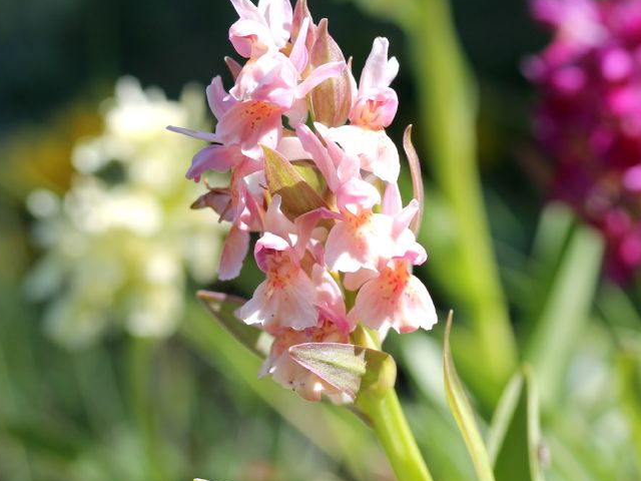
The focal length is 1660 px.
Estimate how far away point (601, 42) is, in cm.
35.1
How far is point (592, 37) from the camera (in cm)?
35.4
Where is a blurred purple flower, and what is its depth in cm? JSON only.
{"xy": [625, 119], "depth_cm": 34.8}
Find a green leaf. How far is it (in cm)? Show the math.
Position in the image: (566, 311)
Edges: (545, 399), (588, 228)
Apparent size = √((588 − 545)² + (399 − 228)²) = 176 px
Actual size ≈ 4.1 cm
Distance from the camera = focal length × actual size ÷ apparent size = 1660 × 4.1 ÷ 176 = 38.7 cm
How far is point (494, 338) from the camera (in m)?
0.39
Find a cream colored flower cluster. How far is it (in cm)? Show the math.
Position in the image: (125, 223)
Edges: (89, 342), (160, 92)
Apparent size = √((160 − 89)² + (342 − 92)²) = 260 px
Actual size ≈ 5.4 cm
Distance from the camera = focal length × actual size ÷ apparent size = 1660 × 5.4 ÷ 260 = 34.5 cm
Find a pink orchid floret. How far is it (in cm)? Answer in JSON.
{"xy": [341, 179], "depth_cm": 23.4}
